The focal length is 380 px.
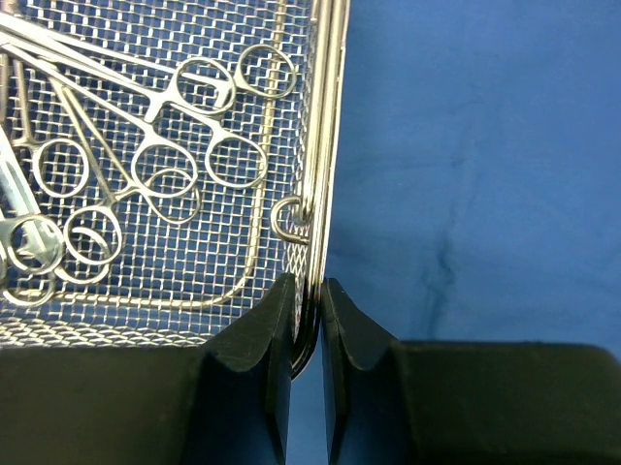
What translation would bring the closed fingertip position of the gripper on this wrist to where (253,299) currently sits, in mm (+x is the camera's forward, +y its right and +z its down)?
(44, -25, 16)

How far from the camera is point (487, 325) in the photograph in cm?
20.4

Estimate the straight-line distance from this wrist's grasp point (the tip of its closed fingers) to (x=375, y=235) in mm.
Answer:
67

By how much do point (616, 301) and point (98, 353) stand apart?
0.838ft

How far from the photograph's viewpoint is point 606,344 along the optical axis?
20.6 centimetres

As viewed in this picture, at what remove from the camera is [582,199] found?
20.5 cm

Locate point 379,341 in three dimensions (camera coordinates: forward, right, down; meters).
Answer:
(0.081, 0.015, 0.024)

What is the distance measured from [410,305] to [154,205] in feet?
0.46

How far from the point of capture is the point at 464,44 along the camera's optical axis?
20.4 cm

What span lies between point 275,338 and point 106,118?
0.17 metres

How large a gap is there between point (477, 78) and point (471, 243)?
3.51 inches

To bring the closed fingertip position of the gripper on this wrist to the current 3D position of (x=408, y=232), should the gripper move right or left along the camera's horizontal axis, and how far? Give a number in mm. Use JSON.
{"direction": "right", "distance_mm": 56}

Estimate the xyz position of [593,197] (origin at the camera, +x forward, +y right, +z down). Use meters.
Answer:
(0.206, 0.155, -0.019)

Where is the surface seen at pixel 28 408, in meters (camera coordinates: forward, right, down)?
(0.031, -0.023, 0.014)

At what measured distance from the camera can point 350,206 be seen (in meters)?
0.20

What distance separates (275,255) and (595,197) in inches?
6.93

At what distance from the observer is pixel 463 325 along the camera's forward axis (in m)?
0.20

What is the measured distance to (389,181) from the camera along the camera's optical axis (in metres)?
0.20

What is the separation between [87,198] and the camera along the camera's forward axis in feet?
0.63

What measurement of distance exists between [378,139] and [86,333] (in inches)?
7.00

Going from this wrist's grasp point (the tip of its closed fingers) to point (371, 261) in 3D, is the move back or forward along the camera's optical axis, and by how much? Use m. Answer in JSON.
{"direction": "forward", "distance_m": 0.053}

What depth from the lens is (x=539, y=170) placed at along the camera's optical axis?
0.672ft
